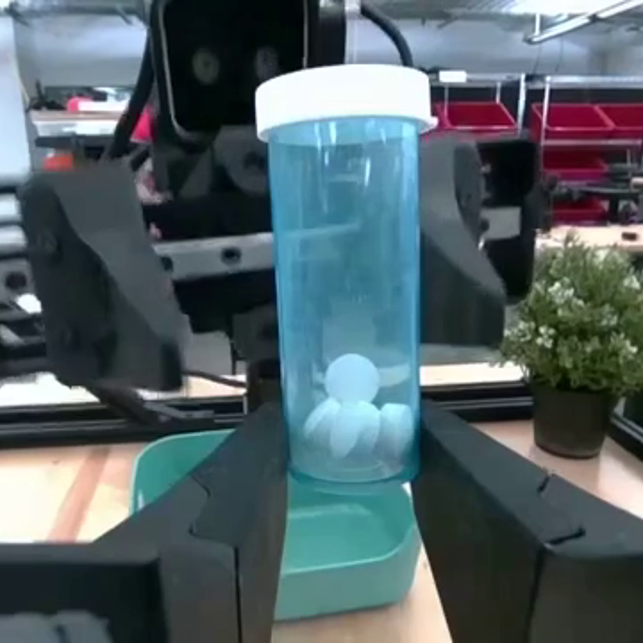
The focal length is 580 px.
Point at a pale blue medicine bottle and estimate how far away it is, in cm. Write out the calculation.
Position in the image: (343, 115)
Edges: (340, 67), (379, 487)
Apparent span = sqrt((379 - 340)**2 + (487 - 67)**2) = 422 px
True span ~ 6.5 cm
Distance from the camera = focal length * true span / apparent span = 580 * 6.5 / 422 = 8.9 cm
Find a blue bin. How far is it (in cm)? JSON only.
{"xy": [327, 545], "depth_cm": 45.5}
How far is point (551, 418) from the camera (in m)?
0.572
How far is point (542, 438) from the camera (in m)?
0.592
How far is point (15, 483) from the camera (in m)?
0.550
